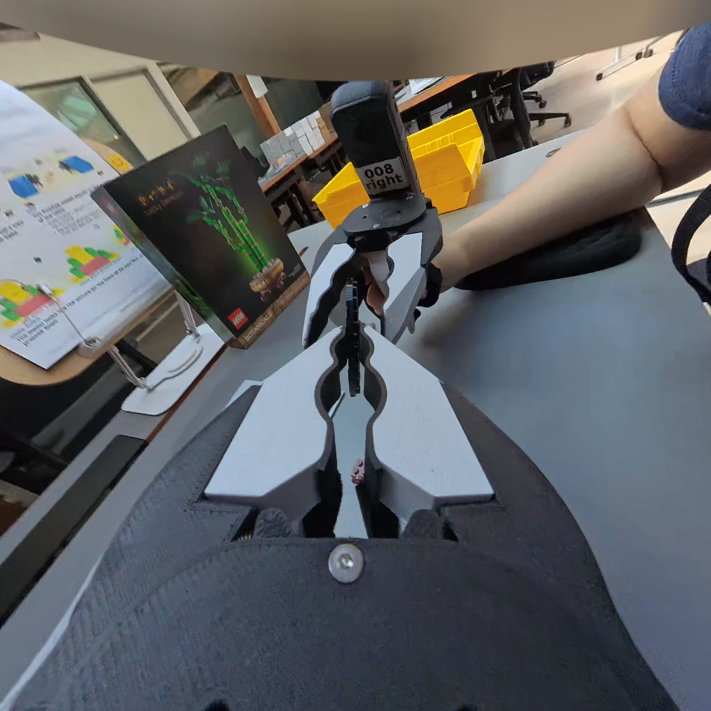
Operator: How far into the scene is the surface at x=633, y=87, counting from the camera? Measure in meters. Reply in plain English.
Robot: 2.542 meters from the camera.
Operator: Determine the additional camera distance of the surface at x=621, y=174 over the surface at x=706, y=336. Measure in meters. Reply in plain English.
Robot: The surface at x=621, y=174 is farther by 0.079 meters.
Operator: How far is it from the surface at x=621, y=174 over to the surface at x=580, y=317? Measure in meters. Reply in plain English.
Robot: The distance is about 0.154 meters.
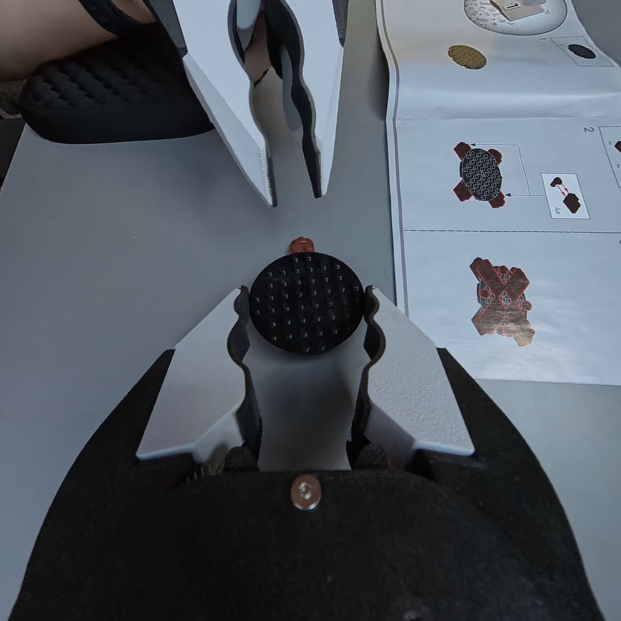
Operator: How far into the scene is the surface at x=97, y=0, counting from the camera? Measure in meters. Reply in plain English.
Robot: 0.189 meters from the camera.
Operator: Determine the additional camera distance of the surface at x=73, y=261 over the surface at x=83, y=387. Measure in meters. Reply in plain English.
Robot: The surface at x=73, y=261 is farther by 0.027 meters.
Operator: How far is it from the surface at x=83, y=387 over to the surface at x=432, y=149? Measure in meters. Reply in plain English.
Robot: The distance is about 0.284 meters.
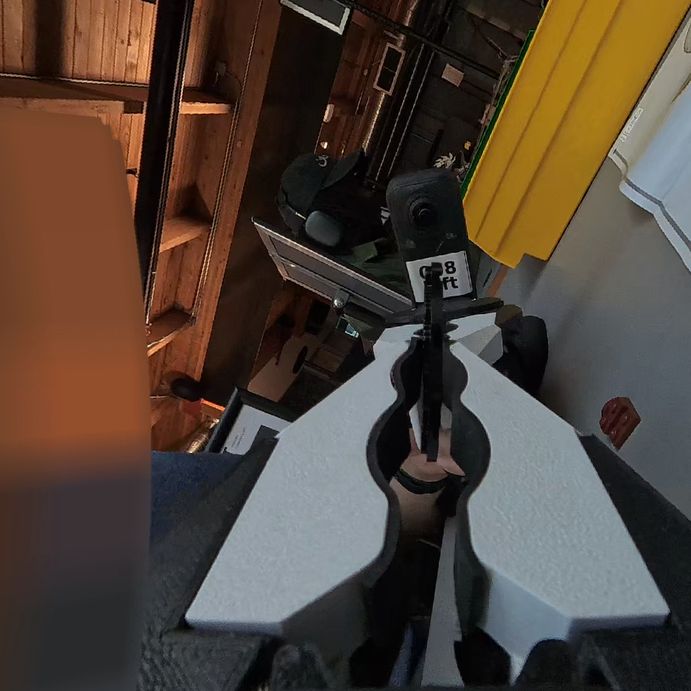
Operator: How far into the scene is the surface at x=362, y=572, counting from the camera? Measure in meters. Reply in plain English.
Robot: 0.068 meters from the camera.
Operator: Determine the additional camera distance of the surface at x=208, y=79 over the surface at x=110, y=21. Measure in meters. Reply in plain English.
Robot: The surface at x=208, y=79 is farther by 1.367 meters.
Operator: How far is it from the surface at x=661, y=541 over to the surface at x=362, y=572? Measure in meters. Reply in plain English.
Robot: The distance is about 0.045 meters.
